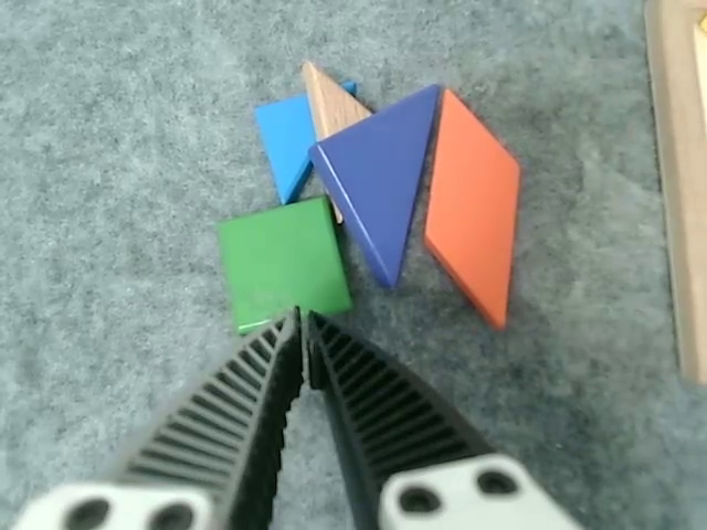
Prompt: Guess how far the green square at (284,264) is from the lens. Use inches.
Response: Estimated at 5.6 inches.

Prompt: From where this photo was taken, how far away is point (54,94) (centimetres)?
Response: Depth: 17.9 centimetres.

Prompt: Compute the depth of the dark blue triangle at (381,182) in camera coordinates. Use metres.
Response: Looks like 0.143 metres.

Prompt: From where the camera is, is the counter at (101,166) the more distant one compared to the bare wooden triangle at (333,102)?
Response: Yes

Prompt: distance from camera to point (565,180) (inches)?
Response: Somewhere near 6.0 inches.

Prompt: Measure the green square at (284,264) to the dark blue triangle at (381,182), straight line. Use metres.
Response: Just about 0.036 metres.

